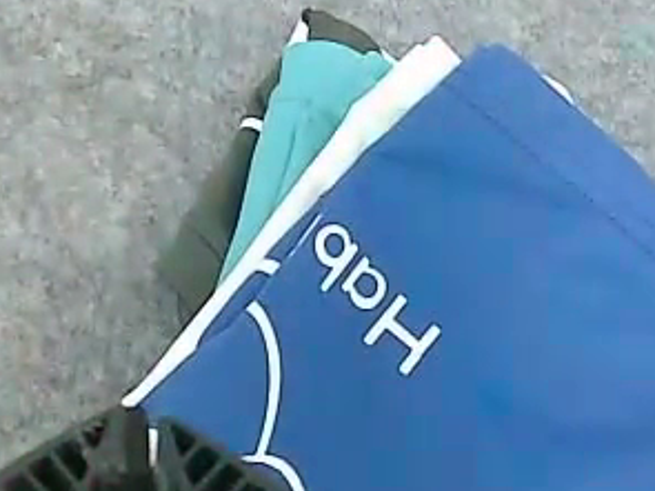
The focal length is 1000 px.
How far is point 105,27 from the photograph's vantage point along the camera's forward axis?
35.2cm

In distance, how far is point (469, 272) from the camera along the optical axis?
0.309 m

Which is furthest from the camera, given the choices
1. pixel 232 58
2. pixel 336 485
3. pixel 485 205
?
pixel 232 58

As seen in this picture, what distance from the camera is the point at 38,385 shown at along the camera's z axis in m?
0.312

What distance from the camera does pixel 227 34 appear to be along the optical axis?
0.371 m

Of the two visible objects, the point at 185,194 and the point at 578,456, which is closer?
the point at 578,456

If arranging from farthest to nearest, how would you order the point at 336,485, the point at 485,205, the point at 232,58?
the point at 232,58 > the point at 485,205 > the point at 336,485

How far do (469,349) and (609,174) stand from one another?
0.228 ft

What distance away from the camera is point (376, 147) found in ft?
1.028

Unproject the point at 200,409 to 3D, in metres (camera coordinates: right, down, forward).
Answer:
(-0.035, 0.046, 0.276)

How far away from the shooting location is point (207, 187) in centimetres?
34.8

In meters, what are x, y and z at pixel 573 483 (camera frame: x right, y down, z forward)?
(0.068, 0.067, 0.288)

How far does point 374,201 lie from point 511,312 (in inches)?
2.08

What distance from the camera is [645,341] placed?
31.0cm

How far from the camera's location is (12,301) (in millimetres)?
315

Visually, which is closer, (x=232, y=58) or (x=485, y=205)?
(x=485, y=205)

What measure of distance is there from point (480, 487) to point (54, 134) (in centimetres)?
17.9

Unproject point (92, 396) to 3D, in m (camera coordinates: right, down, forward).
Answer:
(-0.076, 0.049, 0.318)

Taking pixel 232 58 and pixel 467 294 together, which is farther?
pixel 232 58

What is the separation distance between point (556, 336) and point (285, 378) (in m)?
0.083

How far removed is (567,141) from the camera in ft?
1.039

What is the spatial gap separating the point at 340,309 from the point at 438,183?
0.166 feet

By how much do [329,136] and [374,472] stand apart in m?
0.112
